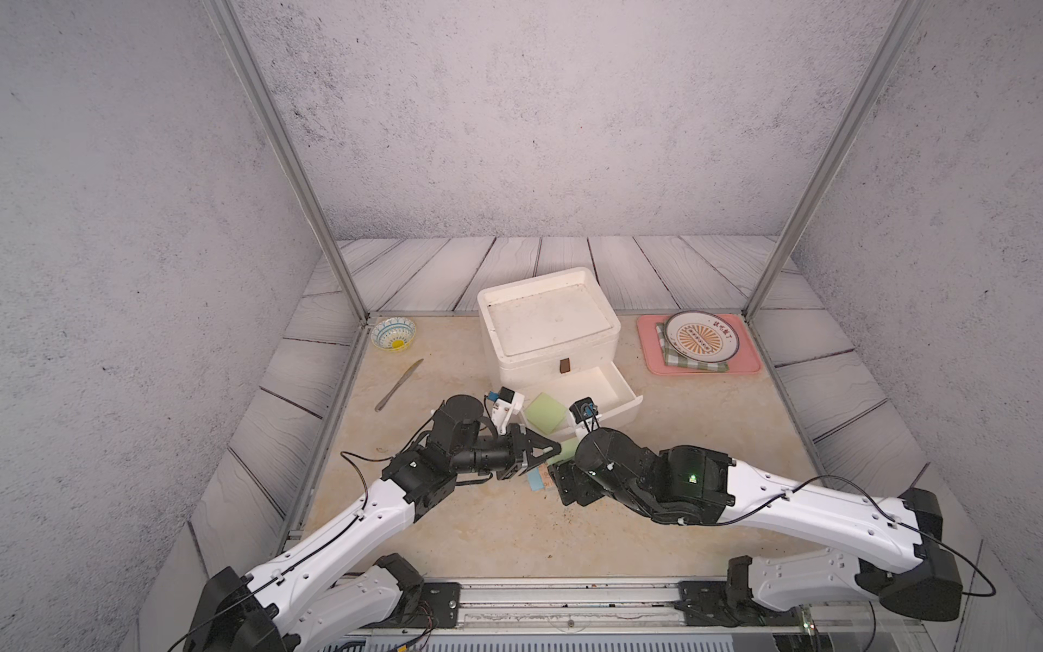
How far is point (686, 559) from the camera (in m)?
0.808
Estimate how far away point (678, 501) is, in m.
0.464
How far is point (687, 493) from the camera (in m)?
0.456
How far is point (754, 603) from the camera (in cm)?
61.6
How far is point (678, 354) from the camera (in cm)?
109.3
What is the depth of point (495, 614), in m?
0.738
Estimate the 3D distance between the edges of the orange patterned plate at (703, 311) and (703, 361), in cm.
16.6
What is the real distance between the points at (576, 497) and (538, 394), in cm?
36.3
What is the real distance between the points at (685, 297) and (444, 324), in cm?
73.6
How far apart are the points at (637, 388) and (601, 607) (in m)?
0.504
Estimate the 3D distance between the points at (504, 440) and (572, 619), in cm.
36.5
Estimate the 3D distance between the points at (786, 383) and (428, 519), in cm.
97.8
